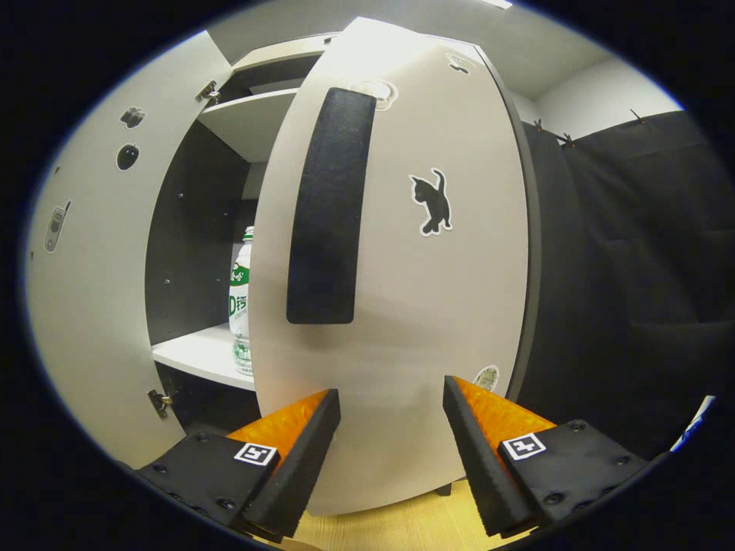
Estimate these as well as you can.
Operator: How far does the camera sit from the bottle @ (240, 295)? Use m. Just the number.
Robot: 0.239
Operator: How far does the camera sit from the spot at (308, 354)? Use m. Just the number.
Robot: 0.133
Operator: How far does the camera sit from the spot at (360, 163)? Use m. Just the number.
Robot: 0.139
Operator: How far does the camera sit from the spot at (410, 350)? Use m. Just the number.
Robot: 0.152
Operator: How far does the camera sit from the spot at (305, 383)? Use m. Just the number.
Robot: 0.132
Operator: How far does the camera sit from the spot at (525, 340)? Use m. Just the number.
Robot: 0.186
